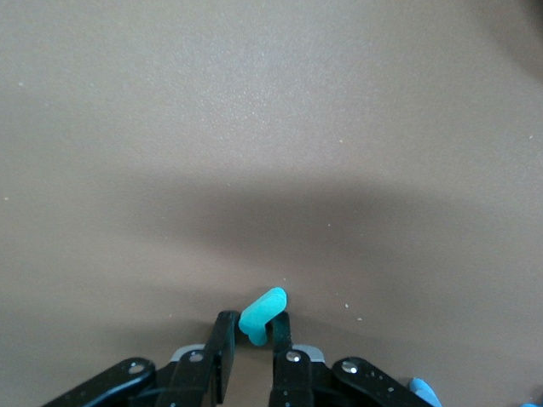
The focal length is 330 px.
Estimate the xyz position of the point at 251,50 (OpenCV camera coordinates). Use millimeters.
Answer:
(-8, -64, 139)

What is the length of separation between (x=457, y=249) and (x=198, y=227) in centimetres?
12.0

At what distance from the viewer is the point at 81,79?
0.467ft

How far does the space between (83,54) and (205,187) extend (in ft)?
0.250

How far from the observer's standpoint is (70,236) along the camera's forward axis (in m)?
0.154

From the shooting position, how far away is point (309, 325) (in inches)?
6.23

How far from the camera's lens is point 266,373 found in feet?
0.534

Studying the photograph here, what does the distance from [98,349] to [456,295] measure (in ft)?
0.579

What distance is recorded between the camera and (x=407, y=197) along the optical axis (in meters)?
0.147

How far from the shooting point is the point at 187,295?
6.19 inches

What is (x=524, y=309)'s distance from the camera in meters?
0.154

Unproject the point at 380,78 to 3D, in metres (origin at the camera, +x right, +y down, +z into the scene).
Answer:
(0.046, -0.053, 0.139)

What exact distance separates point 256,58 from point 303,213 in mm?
69

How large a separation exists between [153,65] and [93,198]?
6.5 centimetres

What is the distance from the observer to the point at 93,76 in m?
0.142

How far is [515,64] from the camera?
0.137m

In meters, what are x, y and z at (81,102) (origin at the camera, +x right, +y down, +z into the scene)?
(-0.083, -0.044, 0.144)

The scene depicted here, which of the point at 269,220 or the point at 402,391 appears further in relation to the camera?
the point at 269,220

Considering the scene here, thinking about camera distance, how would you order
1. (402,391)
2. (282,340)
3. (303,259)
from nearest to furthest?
(402,391) < (282,340) < (303,259)

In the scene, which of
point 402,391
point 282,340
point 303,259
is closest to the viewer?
point 402,391

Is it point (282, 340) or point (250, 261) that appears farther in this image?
point (250, 261)

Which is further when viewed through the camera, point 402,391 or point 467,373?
point 467,373

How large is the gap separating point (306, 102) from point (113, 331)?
0.467 feet
